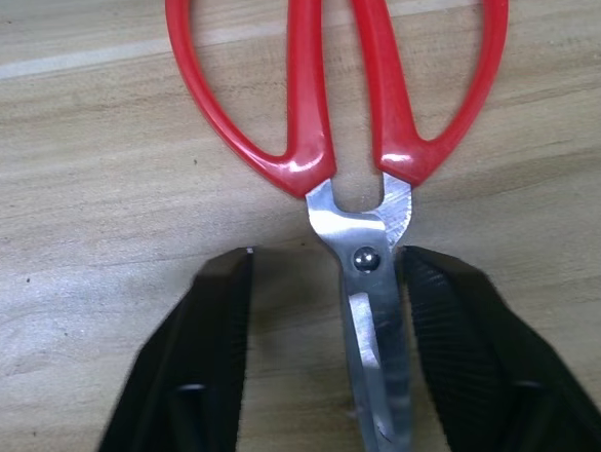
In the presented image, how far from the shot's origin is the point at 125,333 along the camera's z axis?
4.25 inches

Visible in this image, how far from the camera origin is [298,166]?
0.10m

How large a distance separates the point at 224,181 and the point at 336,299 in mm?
44

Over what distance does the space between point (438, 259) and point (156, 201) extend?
0.248ft

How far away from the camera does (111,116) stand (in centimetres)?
11.4

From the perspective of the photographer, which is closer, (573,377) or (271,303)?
(573,377)

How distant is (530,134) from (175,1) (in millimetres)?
105

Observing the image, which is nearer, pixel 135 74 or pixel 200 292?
pixel 200 292

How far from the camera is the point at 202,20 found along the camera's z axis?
0.12m

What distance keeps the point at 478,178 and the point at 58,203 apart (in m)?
0.12

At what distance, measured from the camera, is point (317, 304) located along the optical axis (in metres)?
0.11

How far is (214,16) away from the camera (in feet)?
0.38

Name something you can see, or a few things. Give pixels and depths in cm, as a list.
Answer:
- red-handled scissors (403, 159): 10.5 cm

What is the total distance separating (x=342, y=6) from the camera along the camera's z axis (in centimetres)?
11.6

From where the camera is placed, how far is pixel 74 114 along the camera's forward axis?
0.376 ft

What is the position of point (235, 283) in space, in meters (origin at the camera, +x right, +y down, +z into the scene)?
(-0.014, 0.012, 0.088)

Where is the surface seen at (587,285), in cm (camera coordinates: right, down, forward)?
(7.8, 1.6, 10.9)

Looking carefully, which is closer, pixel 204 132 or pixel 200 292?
pixel 200 292
